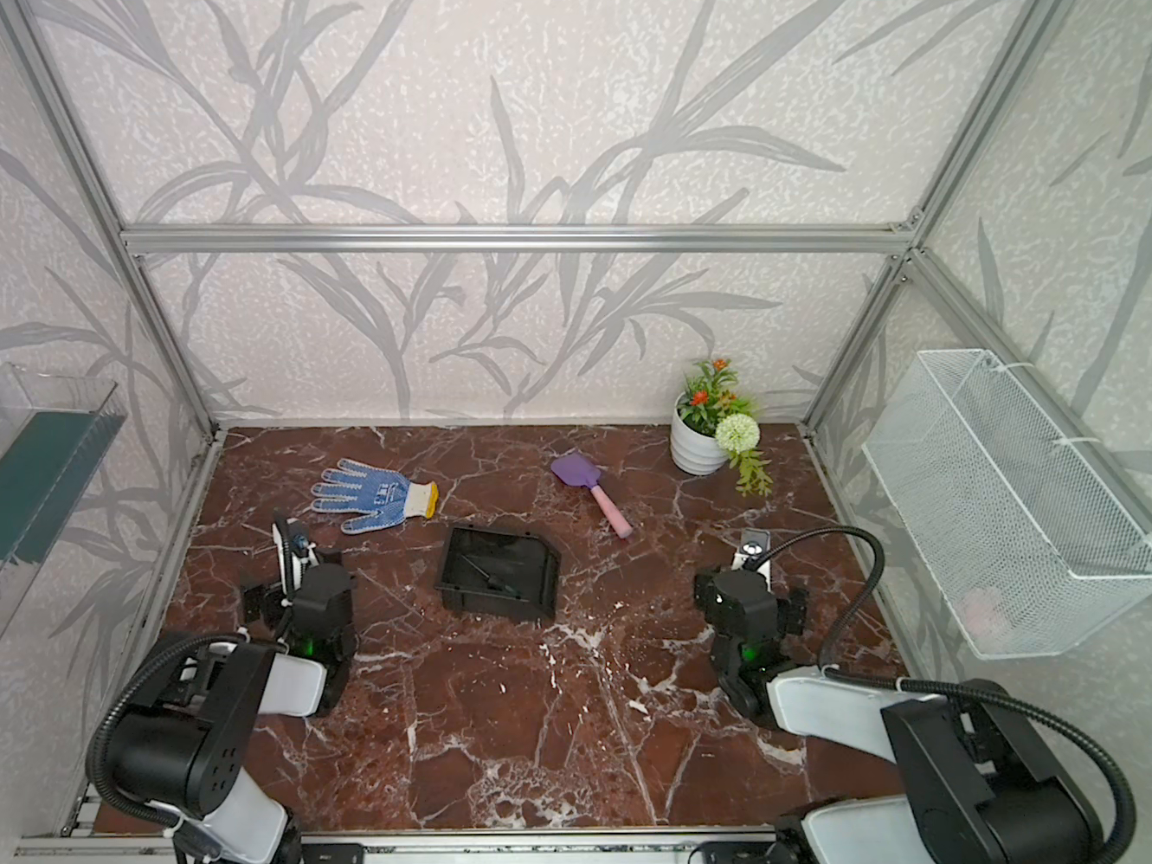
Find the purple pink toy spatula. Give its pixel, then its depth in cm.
(571, 467), 116.9 cm
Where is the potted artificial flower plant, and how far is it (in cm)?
(717, 426), 103.6 cm
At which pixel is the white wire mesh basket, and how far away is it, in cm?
(1031, 552), 64.3 cm
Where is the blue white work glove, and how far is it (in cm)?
(378, 499), 111.7 cm
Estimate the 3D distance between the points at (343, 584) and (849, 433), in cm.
98.2
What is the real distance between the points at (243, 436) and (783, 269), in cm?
99.9
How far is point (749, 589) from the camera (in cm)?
71.9
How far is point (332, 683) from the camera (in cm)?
71.7
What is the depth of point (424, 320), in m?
1.108
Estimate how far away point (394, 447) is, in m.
1.207
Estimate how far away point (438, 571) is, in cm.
94.2
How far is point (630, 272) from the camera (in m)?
1.041
